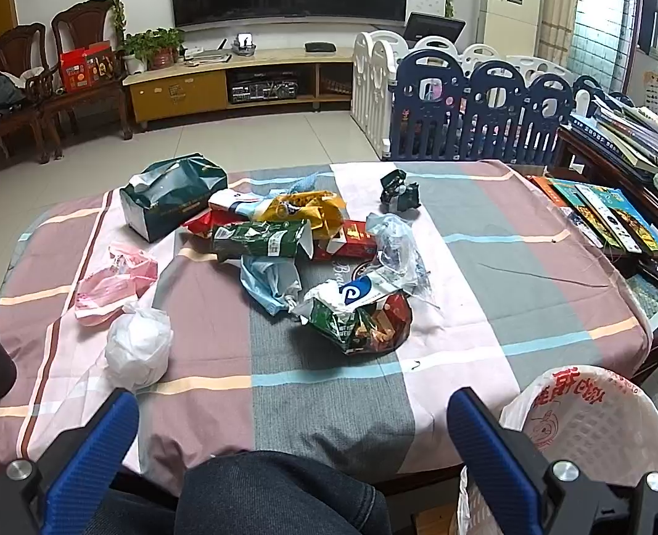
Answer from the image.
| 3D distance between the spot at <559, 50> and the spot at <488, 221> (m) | 2.854 |
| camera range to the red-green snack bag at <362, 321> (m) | 0.392 |
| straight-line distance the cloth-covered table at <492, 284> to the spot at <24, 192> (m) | 2.432 |
